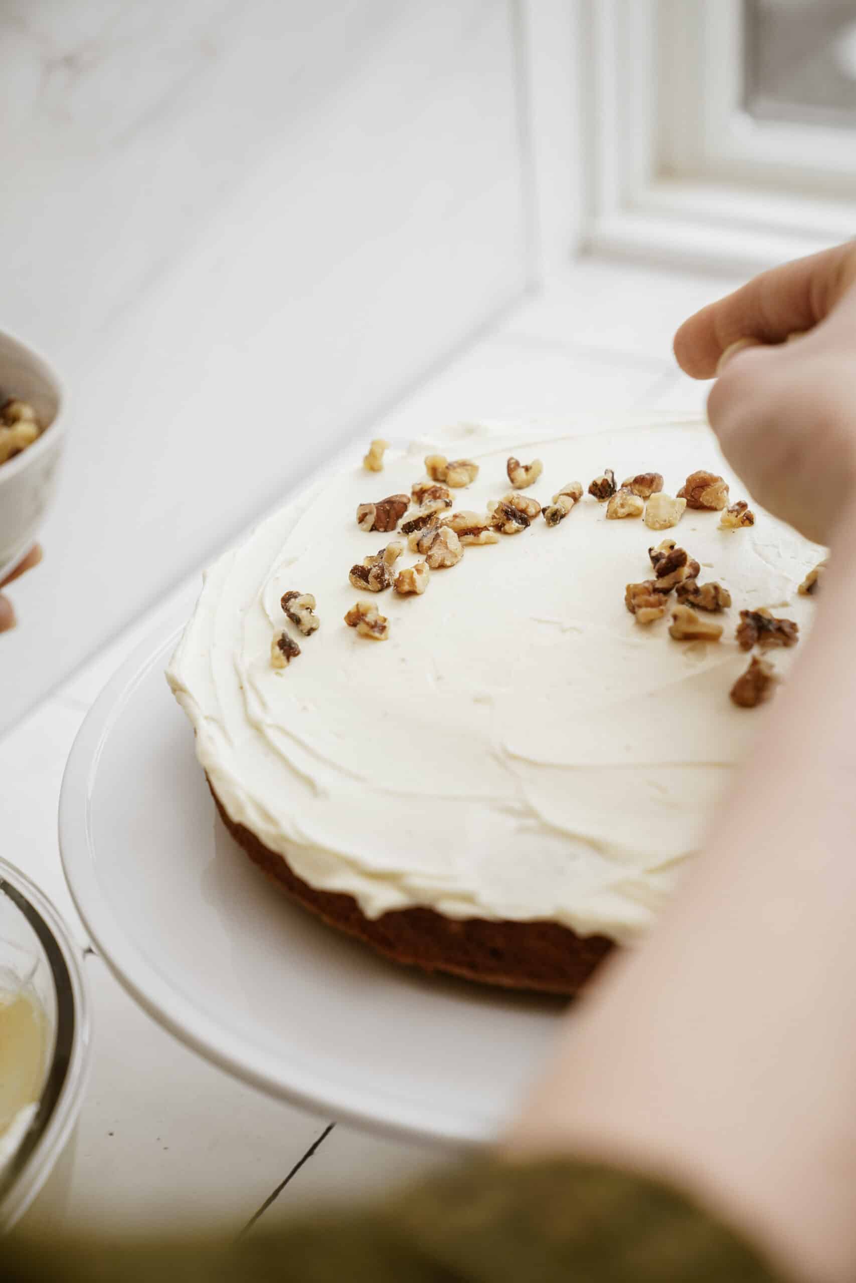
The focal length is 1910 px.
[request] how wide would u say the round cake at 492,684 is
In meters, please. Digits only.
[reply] 0.210
